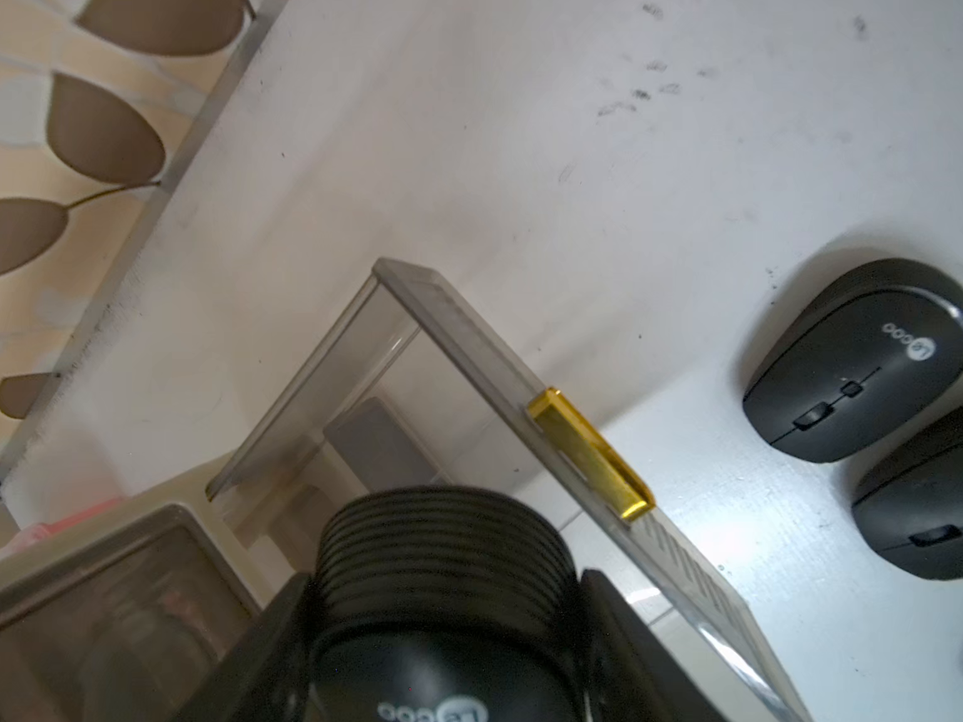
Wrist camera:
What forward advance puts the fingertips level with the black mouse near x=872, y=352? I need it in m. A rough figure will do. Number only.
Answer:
0.11
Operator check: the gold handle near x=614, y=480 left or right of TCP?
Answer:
right
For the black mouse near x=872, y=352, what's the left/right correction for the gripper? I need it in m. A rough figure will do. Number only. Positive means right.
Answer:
0.19
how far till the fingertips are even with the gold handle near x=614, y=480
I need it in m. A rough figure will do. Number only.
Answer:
0.04
